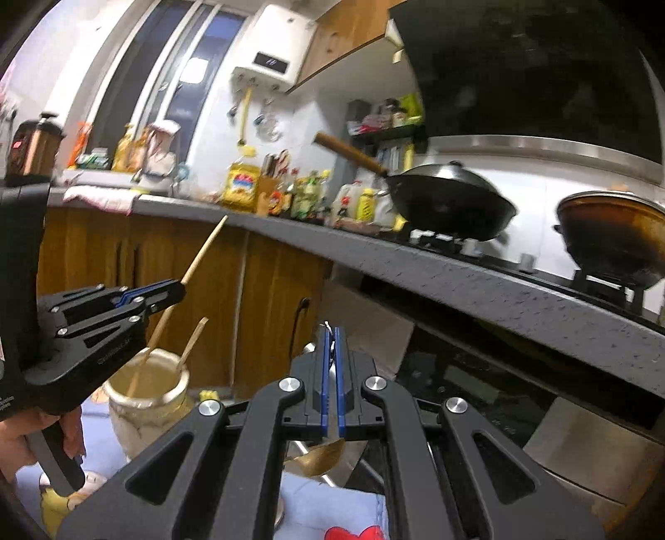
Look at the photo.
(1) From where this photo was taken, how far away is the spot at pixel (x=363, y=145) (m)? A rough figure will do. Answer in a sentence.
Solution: The spot at pixel (x=363, y=145) sits 1.19 m from the camera.
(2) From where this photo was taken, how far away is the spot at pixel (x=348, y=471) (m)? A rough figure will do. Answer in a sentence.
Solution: The spot at pixel (x=348, y=471) sits 0.35 m from the camera.
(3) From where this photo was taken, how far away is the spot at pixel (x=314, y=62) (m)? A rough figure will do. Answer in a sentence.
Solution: The spot at pixel (x=314, y=62) sits 0.98 m from the camera.
